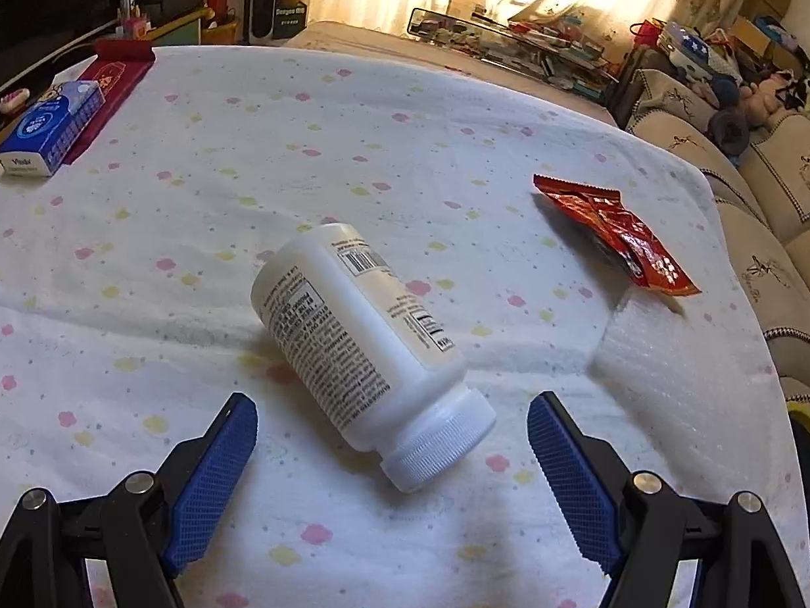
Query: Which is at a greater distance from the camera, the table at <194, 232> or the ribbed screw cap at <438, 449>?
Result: The table
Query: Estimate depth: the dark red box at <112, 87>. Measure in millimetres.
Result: About 230 millimetres
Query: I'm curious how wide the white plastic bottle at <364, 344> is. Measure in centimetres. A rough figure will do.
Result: About 4 centimetres
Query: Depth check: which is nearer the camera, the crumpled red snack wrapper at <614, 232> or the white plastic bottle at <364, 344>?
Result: The white plastic bottle
